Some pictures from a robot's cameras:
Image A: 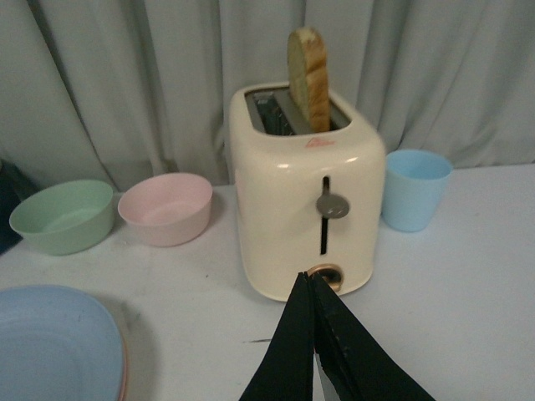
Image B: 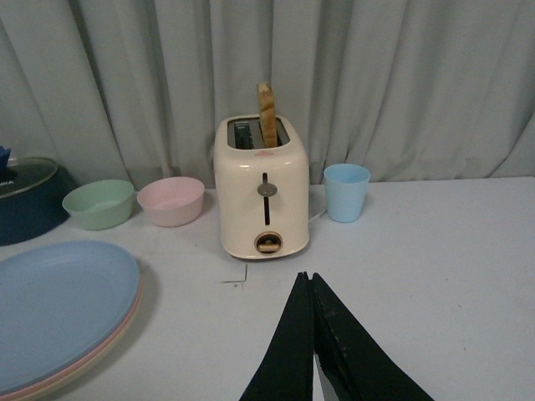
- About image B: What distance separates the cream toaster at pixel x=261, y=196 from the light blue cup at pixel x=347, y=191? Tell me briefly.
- Estimated: 17.6 cm.
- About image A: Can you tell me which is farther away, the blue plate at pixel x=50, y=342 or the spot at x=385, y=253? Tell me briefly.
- The spot at x=385, y=253, I'd say.
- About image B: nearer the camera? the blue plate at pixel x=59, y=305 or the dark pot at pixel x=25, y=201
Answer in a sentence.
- The blue plate is the nearer one.
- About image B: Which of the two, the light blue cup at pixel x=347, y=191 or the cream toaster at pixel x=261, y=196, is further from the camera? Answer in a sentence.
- That would be the light blue cup.
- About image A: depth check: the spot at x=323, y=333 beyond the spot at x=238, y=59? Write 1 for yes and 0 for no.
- 0
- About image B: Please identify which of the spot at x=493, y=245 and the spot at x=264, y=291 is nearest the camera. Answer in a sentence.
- The nearer one is the spot at x=264, y=291.
